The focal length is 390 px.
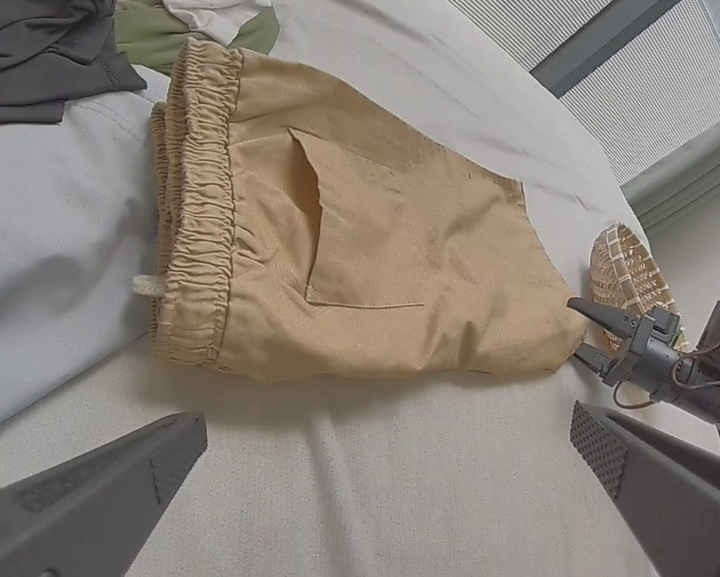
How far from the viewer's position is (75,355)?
15.8 centimetres

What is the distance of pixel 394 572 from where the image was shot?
0.709 feet

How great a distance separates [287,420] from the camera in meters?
0.219

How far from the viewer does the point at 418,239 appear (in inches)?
13.01

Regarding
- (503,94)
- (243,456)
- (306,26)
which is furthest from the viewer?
(503,94)

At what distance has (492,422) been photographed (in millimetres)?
321

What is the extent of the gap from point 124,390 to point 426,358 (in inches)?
6.93

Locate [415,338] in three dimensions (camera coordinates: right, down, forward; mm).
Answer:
(36, 33, 260)

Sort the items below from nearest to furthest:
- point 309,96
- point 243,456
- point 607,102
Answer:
point 243,456 < point 309,96 < point 607,102

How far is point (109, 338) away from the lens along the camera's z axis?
17.3cm

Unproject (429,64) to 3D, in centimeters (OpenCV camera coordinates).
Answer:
(11.0, -35.1, 54.8)

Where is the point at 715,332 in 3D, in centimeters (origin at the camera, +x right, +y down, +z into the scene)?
(37.8, 6.4, 33.0)

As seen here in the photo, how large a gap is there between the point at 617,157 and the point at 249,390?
1.830 meters

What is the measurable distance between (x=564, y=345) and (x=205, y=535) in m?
0.378

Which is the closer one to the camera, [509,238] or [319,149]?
[319,149]

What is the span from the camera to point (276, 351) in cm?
18.4

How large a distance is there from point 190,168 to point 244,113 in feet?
0.175

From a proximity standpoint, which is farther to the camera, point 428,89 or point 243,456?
point 428,89

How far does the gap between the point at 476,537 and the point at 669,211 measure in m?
1.978

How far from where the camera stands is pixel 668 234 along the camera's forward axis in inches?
64.50

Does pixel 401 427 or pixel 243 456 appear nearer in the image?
pixel 243 456

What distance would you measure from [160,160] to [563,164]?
855 mm

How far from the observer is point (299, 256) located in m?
0.214
